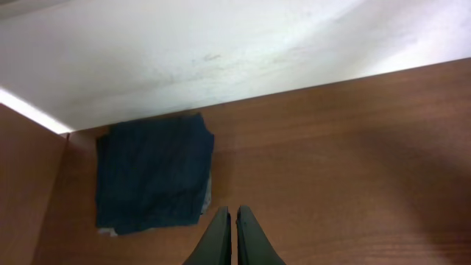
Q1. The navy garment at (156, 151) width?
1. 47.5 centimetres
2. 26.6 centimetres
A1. 2

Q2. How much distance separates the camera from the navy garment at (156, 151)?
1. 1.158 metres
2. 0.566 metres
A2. 2

